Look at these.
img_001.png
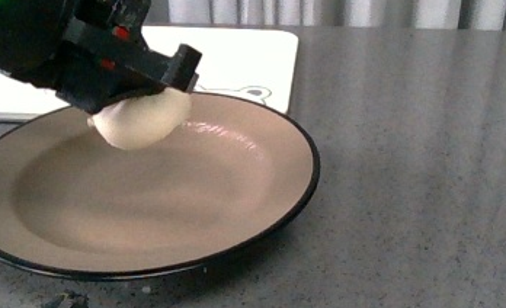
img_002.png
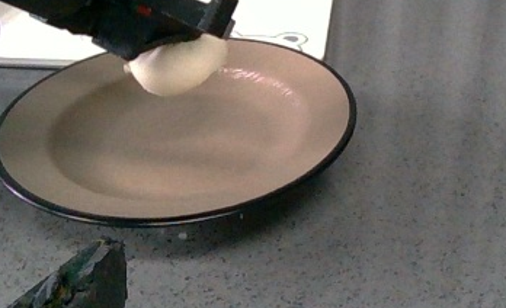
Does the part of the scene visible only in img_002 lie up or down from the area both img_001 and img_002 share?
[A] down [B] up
A

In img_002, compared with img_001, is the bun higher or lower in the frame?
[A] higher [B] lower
A

